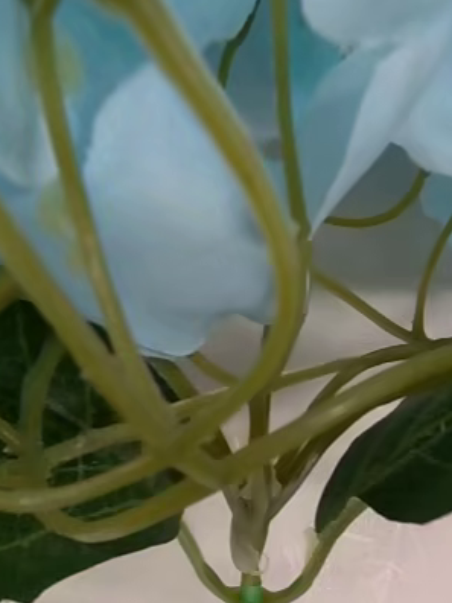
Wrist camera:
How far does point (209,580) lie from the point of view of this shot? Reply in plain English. About 5 in from the camera.
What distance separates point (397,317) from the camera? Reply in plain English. Point (397,317) sits about 5 in away.
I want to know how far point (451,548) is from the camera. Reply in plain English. 5 in or so.
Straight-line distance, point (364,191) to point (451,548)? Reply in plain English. Close to 3 in.
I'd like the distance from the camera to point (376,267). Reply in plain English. 5 in or so.
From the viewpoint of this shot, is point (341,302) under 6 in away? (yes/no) Yes
